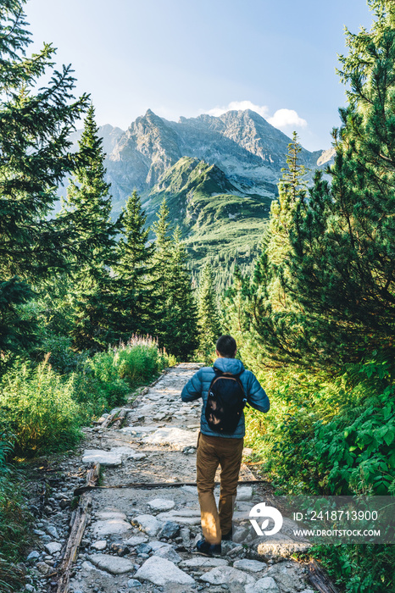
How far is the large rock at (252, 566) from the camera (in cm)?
327.5
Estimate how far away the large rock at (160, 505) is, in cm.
444.5
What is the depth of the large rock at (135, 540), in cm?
361.9
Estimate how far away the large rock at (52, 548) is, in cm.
331.2
